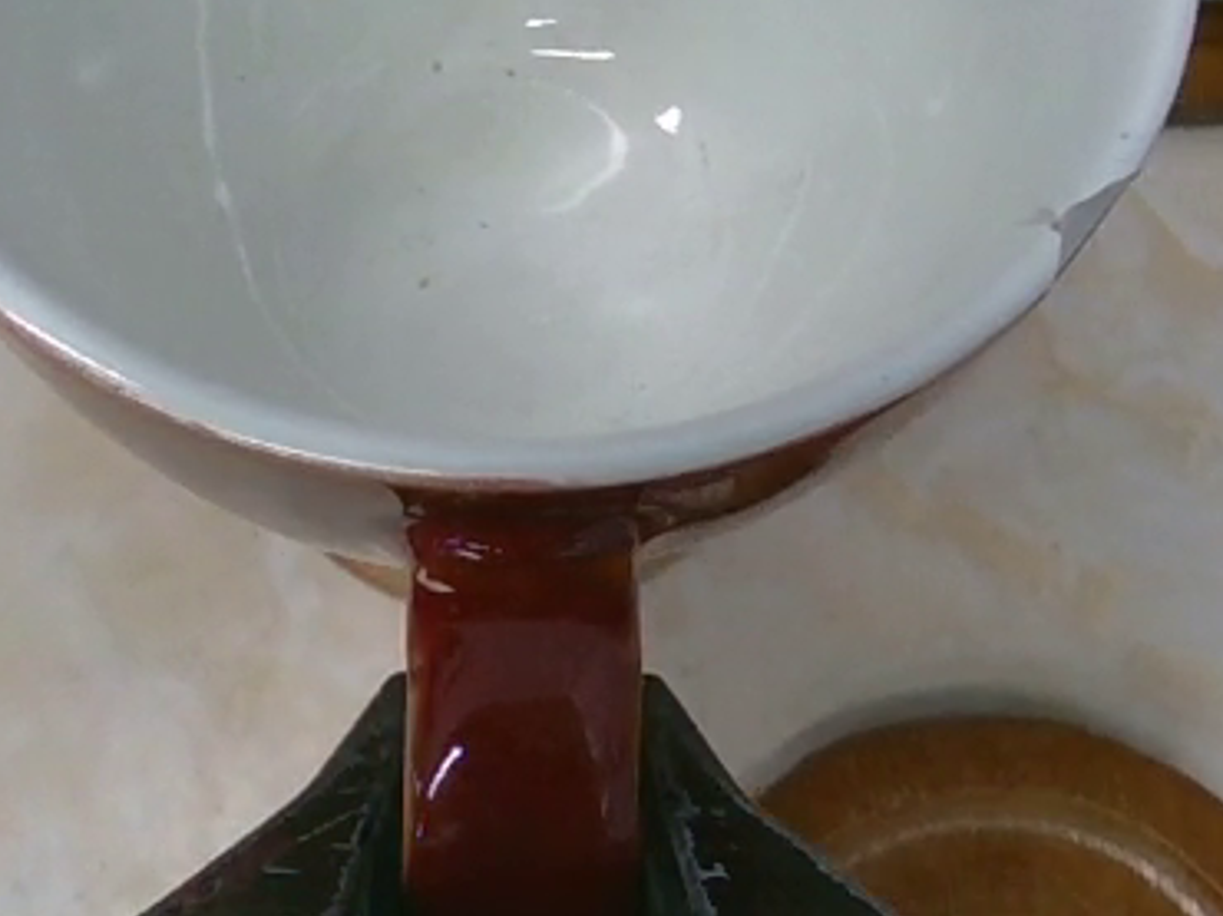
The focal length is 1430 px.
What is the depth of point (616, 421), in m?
0.150
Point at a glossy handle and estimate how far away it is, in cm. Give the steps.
Pixel: (520, 828)
Endpoints: (409, 763), (637, 760)
Size in the image = sqrt((637 - 409)^2 + (763 - 760)^2) = 228 px
Real size: about 1.6 cm
Distance = focal length * real size / size in the image = 1430 * 1.6 / 228 = 10.0 cm
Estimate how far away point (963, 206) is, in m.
0.125
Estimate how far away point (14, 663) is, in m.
0.230
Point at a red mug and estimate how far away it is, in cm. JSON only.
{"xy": [510, 87], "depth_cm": 16.5}
